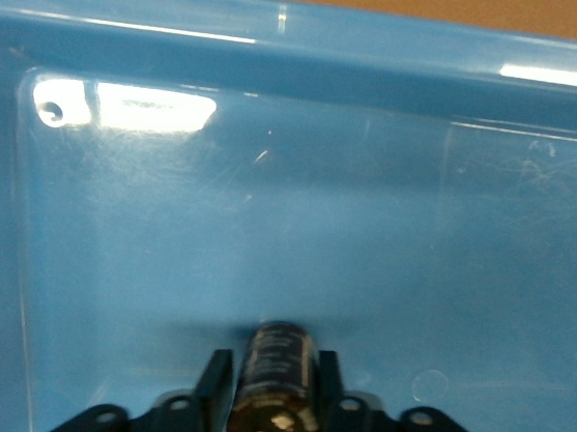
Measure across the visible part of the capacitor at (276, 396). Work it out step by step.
Real size: about 2.5 cm
Endpoints: (235, 396), (314, 396)
Size in the image = 314 - 235 = 79 px
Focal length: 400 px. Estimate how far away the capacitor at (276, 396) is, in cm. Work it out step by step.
Distance from the camera = focal length * real size / size in the image = 400 * 2.5 / 79 = 12.7 cm
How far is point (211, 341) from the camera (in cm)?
16.7
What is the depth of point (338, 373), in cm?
14.2
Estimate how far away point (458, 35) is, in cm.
11.1
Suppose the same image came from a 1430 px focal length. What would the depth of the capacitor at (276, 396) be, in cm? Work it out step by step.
Distance from the camera = focal length * real size / size in the image = 1430 * 2.5 / 79 = 45.3 cm
